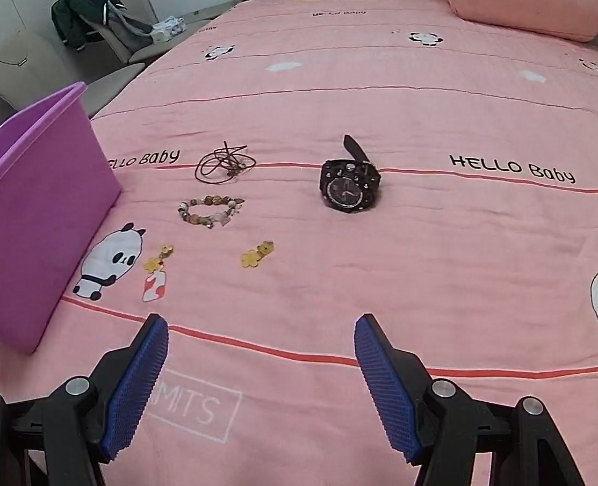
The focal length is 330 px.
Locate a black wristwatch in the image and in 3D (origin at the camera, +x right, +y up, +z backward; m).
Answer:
[350, 188], at (0.055, 0.058, -0.345)

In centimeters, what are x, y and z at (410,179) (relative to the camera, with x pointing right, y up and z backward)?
(13.2, 7.4, -37.1)

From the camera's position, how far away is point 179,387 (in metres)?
0.247

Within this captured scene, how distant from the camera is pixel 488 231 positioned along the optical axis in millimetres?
302

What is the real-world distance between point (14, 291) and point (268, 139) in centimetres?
39.9

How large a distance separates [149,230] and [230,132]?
218 mm

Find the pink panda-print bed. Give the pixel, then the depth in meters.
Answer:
[420, 254], 0.299 meters

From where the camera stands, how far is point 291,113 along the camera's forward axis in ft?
1.688

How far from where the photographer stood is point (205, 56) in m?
0.845

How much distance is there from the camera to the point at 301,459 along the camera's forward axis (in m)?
0.200

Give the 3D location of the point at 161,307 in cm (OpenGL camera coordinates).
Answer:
(-13.5, -6.5, -30.3)

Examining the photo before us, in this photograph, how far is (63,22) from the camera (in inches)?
38.67

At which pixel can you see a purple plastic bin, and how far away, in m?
[34, 222], 0.285 m

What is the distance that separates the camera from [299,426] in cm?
21.6

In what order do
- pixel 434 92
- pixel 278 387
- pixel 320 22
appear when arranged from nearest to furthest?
pixel 278 387, pixel 434 92, pixel 320 22

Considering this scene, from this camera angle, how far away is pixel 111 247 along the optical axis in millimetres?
373

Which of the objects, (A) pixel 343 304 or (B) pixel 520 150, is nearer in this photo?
(A) pixel 343 304

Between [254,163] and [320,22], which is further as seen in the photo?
[320,22]

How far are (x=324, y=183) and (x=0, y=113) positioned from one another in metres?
1.471

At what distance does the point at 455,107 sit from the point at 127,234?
1.732ft
